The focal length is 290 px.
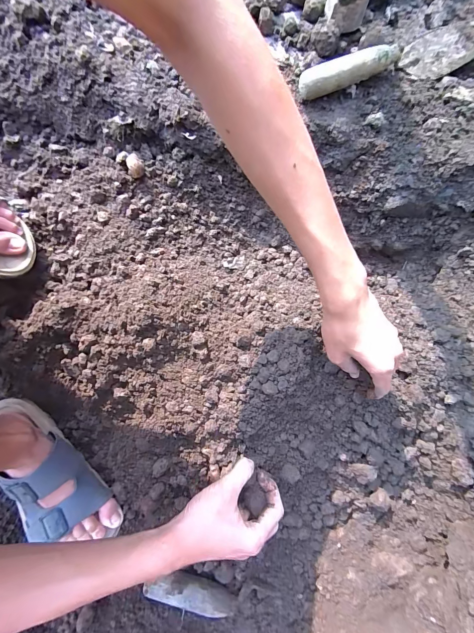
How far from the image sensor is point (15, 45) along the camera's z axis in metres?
0.431

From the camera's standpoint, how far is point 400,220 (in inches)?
18.13

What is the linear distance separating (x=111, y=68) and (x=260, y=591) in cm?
77.6

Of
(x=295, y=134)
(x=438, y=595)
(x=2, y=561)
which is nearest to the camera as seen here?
(x=295, y=134)

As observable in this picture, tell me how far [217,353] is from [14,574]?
27.1 centimetres

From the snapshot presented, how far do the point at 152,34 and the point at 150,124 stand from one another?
0.982 feet

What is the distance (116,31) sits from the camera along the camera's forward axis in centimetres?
44.2

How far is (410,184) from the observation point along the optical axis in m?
0.420

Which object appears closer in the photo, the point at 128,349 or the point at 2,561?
the point at 2,561

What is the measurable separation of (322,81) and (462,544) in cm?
63.6

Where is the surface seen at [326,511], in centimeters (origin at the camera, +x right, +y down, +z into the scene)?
(13.7, 29.9, 44.2)

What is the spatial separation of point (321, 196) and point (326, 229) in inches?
1.06

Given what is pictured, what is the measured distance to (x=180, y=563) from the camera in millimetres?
285

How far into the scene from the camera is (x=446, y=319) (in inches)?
17.33

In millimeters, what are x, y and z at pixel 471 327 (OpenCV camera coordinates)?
(341, 16, 420)

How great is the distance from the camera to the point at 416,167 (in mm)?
411

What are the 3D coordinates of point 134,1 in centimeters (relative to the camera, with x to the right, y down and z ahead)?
(-5.8, -17.7, 16.3)

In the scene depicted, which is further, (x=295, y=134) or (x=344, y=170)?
(x=344, y=170)

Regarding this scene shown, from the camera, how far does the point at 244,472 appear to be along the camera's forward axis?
1.060 feet

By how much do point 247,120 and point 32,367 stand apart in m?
0.430

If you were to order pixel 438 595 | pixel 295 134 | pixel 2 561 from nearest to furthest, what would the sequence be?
pixel 295 134 < pixel 2 561 < pixel 438 595

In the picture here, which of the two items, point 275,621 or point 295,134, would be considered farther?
point 275,621

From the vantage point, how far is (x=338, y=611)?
38.9 cm
